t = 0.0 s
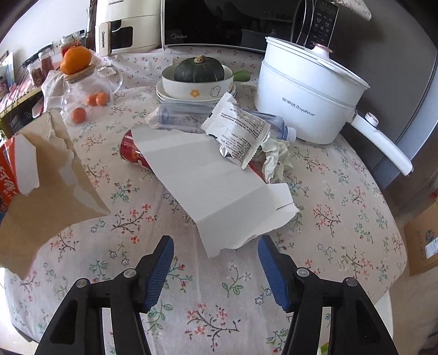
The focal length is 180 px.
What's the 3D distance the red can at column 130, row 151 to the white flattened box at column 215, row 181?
12.7 cm
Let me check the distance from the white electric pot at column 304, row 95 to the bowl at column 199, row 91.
18.4 cm
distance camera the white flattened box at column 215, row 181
19.1 cm
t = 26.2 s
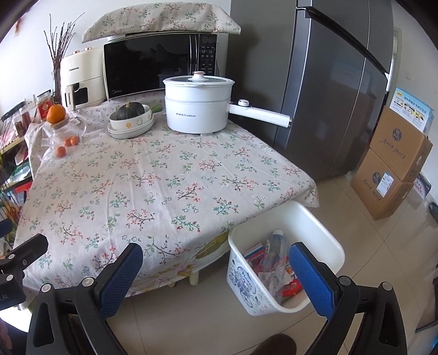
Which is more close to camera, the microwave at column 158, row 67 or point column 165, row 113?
the microwave at column 158, row 67
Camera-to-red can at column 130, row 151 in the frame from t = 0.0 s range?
21.9 cm
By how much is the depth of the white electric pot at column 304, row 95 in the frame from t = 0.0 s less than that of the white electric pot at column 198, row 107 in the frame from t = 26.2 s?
23.7 cm
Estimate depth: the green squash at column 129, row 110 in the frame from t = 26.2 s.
48.5 cm
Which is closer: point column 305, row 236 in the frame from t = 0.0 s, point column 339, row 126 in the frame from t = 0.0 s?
point column 305, row 236 in the frame from t = 0.0 s
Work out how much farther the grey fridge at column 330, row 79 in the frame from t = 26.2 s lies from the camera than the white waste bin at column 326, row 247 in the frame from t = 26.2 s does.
13.0 cm
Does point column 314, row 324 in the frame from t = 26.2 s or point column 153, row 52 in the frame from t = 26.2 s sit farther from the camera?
point column 153, row 52 in the frame from t = 26.2 s
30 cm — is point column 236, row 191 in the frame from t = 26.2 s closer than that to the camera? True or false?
false
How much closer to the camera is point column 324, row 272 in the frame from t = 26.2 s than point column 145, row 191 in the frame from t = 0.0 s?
15.4 cm
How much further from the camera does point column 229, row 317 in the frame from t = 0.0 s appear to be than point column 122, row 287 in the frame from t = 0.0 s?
7.8 cm
